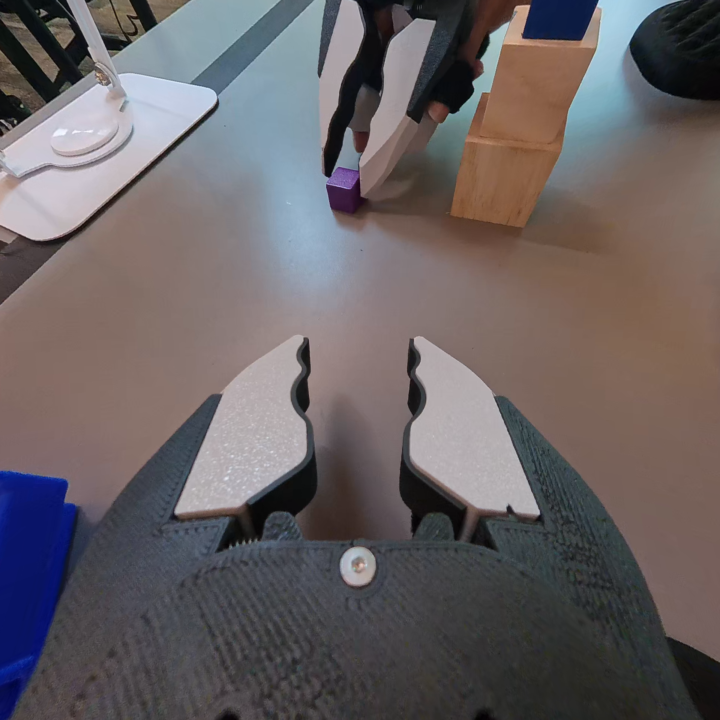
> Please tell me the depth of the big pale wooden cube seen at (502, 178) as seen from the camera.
I'd say 7.3 inches.
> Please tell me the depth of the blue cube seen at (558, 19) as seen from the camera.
I'd say 5.1 inches.
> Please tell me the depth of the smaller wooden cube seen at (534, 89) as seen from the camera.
I'd say 5.8 inches.
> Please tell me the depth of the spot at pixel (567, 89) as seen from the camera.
I'd say 5.6 inches.
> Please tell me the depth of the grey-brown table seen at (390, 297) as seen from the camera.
I'd say 7.6 inches.
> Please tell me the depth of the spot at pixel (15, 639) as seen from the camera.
I'd say 4.4 inches.
